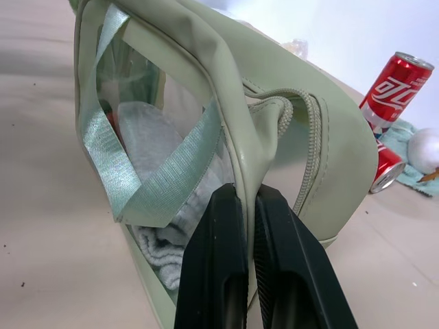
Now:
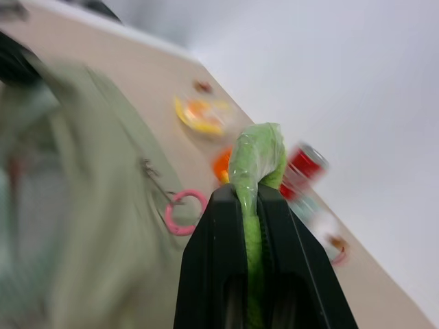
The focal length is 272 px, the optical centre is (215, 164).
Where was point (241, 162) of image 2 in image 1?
moved
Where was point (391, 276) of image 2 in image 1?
out of view
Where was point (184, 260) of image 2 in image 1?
on the gripper
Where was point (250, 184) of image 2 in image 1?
moved
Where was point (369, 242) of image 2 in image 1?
out of view
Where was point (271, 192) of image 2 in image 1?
on the gripper
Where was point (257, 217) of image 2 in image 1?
on the gripper
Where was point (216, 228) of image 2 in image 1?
on the gripper
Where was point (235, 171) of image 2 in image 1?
moved
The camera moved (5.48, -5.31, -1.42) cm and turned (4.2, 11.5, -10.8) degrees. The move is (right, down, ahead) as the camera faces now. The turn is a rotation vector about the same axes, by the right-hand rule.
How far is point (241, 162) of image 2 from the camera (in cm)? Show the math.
In image 1: it moved, so can't triangulate
Depth ~ 8.7 cm
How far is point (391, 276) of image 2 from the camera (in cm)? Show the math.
In image 1: out of view, so can't triangulate
Depth ~ 54.2 cm
